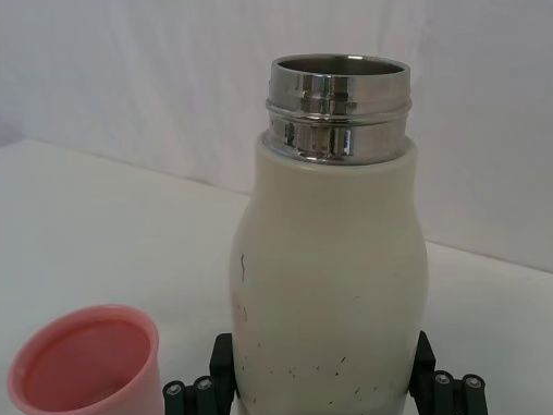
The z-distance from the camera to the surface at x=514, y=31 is 30cm.
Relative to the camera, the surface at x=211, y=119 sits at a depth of 48cm.
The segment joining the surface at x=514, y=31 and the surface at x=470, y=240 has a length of 19cm.
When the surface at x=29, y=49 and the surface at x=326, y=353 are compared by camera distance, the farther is the surface at x=29, y=49.
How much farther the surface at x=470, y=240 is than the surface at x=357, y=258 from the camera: 29cm.
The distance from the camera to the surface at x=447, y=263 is 40cm.
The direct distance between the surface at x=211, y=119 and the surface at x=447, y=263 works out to 29cm.
